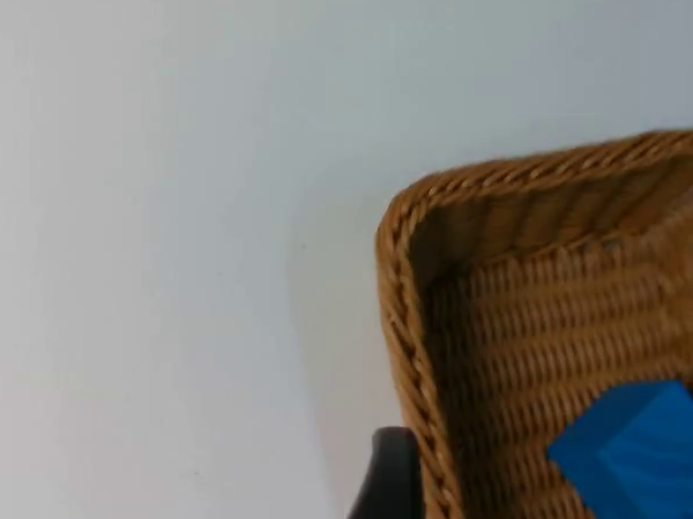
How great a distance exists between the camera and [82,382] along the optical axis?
1.033 feet

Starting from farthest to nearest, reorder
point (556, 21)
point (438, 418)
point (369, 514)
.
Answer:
point (556, 21), point (438, 418), point (369, 514)

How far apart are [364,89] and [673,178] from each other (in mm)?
155

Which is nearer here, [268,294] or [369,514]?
[369,514]

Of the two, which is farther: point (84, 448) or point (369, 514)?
point (84, 448)

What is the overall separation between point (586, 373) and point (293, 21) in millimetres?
229

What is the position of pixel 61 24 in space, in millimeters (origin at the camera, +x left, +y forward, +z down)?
(132, 334, -109)

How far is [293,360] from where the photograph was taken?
0.335 meters

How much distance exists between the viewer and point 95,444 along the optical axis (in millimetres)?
312

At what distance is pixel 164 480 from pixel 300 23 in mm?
228

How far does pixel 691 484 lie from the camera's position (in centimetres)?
29.9

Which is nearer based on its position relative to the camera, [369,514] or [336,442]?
[369,514]

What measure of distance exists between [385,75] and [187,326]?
0.161 m

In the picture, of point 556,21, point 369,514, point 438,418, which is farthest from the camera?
point 556,21

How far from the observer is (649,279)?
14.61 inches

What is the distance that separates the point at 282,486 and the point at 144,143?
6.77 inches

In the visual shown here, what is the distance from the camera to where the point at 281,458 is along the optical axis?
0.327 meters

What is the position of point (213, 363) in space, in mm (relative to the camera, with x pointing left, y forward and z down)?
(62, 327, 48)

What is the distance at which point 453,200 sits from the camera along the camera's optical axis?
293 millimetres

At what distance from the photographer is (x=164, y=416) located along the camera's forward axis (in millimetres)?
320

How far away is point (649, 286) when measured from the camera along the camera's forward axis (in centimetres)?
37.1

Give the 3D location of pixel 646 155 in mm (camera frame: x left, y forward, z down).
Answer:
(-131, 312, -46)

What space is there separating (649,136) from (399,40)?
0.133 meters
